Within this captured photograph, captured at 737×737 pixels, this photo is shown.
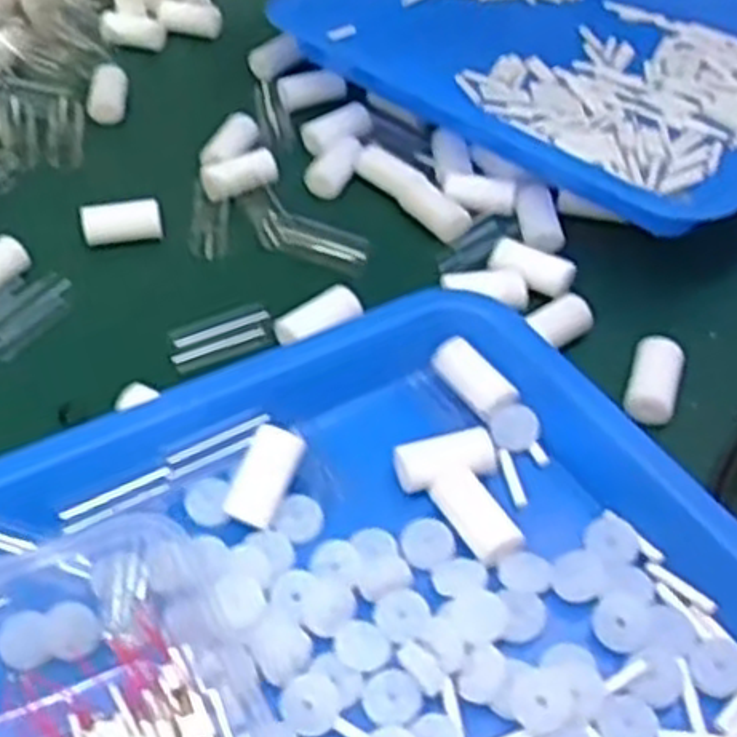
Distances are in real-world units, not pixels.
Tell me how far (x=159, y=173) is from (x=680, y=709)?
39.6 centimetres

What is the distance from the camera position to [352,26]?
691 mm

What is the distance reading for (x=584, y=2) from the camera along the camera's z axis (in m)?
0.73

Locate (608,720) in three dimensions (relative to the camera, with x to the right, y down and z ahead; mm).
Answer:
(85, 125, 369)

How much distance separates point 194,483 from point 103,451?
42 mm

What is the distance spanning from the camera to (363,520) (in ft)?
1.41

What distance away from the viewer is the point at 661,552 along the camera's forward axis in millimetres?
418

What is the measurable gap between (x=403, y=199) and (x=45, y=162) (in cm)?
21.4

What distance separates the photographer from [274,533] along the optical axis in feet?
1.38

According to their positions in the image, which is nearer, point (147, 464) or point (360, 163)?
point (147, 464)

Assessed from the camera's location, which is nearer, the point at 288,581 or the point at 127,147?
the point at 288,581

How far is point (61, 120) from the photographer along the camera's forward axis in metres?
0.62

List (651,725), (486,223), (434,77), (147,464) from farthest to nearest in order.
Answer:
(434,77), (486,223), (147,464), (651,725)

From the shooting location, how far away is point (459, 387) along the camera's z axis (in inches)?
18.69

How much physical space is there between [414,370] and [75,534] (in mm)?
170

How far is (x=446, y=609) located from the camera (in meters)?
0.39

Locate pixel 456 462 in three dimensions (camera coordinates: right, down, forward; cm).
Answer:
(3.7, 4.0, 43.8)

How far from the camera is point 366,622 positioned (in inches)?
15.47

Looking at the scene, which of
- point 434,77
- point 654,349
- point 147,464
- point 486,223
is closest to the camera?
point 147,464

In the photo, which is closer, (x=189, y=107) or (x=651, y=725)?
(x=651, y=725)

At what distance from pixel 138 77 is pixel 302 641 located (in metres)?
0.46

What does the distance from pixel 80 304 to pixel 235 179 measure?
11.7 centimetres

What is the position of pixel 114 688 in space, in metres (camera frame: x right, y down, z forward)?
(-0.088, 0.111, 0.355)
